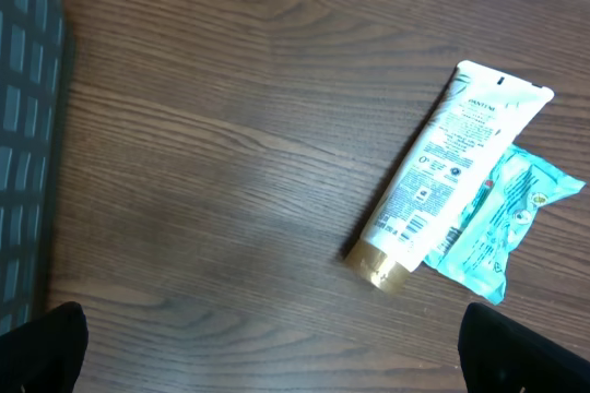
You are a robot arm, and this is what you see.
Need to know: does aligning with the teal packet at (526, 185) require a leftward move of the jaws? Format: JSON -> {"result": false}
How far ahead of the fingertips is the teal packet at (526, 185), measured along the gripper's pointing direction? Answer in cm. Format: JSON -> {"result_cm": 18.7}
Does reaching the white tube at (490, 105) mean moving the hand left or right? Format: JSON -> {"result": "right"}
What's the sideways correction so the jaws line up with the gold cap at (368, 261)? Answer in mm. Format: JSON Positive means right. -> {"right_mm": 80}
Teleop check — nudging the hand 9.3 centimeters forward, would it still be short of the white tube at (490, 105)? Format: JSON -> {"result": true}
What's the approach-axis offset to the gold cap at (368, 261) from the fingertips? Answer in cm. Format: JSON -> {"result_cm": 15.6}
